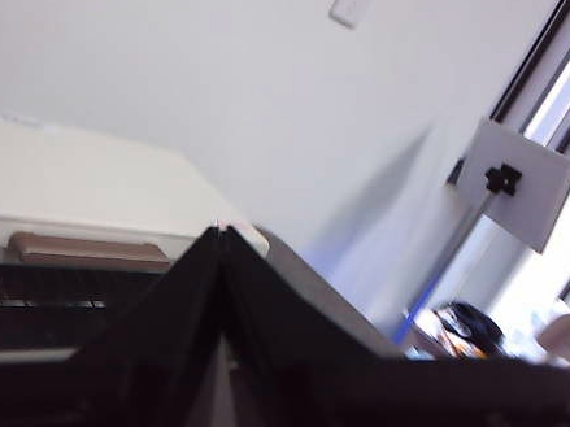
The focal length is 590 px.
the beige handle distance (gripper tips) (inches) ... 14
